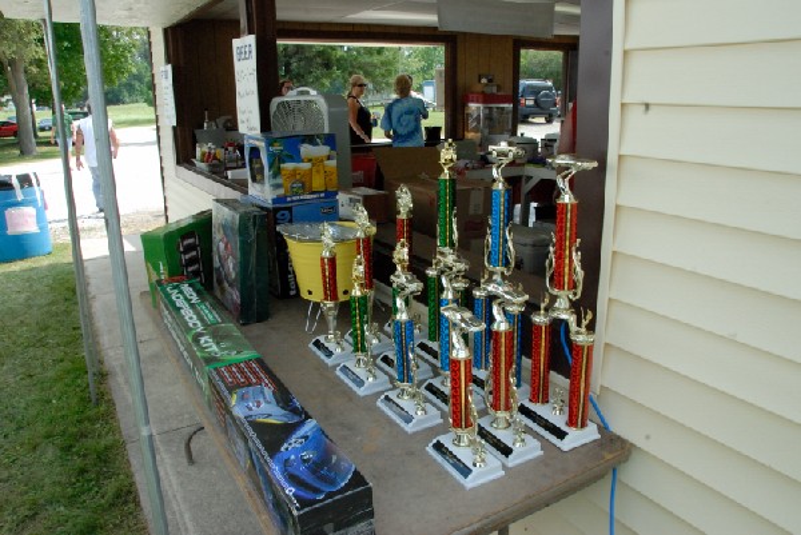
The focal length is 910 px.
**Question:** Distance of the trophy at x=564, y=312 from the lens? Roughly is fine.
**Answer:** 203 centimetres

**Question:** Distance of the spot at x=366, y=419 from the lens? Roughly is fine.
**Answer:** 212 centimetres

**Question:** Distance of the spot at x=788, y=163 from the lens? Roughly is fine.
**Answer:** 188 centimetres

**Question:** Distance of the cardboard box at x=240, y=259 from the lens? Roughly is fine.
**Answer:** 240 centimetres

**Question:** Distance of the yellow bucket from the lens? Roughly is fine.
**Answer:** 237 centimetres

**Question:** Distance of the spot at x=669, y=155 from the lens? Roughly is fine.
**Answer:** 198 centimetres

**Question:** distance from the trophy at x=564, y=312 to the yellow bucket at x=313, y=262? Roughly is fine.
**Answer:** 70 centimetres

**Question:** For the log: distance between the spot at x=788, y=163 and the cardboard box at x=240, y=259? Roughly is fine.
**Answer:** 135 centimetres

